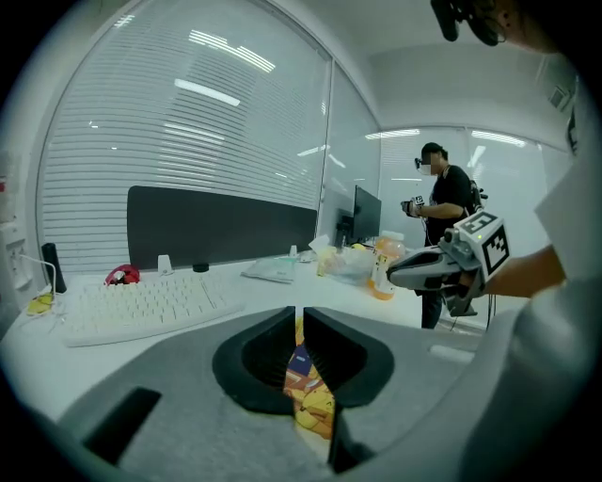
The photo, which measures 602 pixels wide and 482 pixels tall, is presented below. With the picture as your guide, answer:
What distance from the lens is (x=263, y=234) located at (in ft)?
1.887

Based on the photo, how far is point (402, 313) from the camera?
0.292 meters

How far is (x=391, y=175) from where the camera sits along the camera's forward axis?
5.236 ft

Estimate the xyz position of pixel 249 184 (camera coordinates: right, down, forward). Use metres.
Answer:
(-0.202, -0.212, 0.525)

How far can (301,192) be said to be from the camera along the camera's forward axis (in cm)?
73.5

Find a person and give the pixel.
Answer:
(444, 202)

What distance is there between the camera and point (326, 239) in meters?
0.735

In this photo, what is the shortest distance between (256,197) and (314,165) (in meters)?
0.424

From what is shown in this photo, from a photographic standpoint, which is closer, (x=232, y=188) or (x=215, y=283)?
(x=215, y=283)

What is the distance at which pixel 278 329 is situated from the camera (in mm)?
78

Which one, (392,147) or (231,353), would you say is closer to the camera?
(231,353)

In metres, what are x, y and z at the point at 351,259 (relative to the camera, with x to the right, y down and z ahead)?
(0.196, 0.081, 0.529)

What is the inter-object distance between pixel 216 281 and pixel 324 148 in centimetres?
91.3

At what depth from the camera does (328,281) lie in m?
0.467

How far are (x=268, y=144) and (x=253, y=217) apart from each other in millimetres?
331

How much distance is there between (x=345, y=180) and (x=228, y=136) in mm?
904

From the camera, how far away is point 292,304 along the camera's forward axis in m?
0.322

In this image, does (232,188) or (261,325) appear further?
(232,188)
